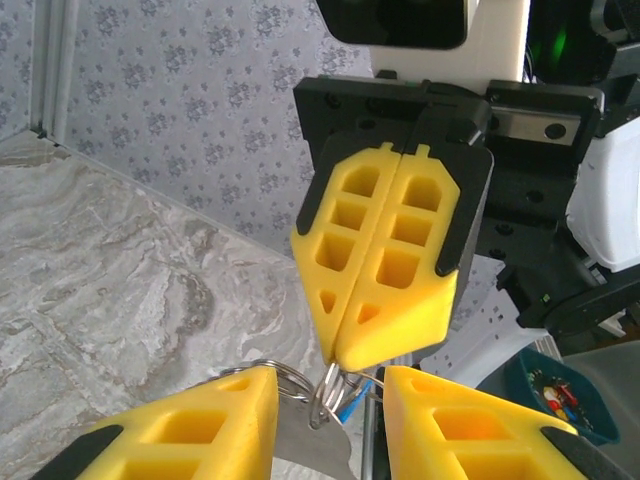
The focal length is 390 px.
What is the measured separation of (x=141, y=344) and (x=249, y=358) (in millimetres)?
155

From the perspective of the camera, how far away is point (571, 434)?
6.2 centimetres

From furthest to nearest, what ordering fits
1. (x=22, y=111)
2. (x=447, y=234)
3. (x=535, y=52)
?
1. (x=22, y=111)
2. (x=535, y=52)
3. (x=447, y=234)

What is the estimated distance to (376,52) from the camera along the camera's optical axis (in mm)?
136

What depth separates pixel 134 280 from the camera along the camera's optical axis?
589 mm

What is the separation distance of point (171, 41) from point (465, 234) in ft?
2.25

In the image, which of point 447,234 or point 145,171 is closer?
point 447,234

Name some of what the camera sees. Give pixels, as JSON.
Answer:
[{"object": "flat silver blade", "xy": [300, 440]}, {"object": "keyring", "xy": [335, 395]}]

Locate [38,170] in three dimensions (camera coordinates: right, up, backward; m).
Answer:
(-0.473, 0.116, -0.641)

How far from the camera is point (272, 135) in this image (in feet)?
2.34

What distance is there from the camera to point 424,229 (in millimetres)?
111

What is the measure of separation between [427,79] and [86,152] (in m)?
0.83

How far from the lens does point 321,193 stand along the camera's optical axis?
12.3 centimetres

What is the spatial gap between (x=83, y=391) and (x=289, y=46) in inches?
22.07

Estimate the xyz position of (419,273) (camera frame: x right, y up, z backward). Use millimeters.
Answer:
(25, -9, -105)

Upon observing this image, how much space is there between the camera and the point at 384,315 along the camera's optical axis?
0.342ft

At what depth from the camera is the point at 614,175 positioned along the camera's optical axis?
0.864 ft

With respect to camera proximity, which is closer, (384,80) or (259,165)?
(384,80)
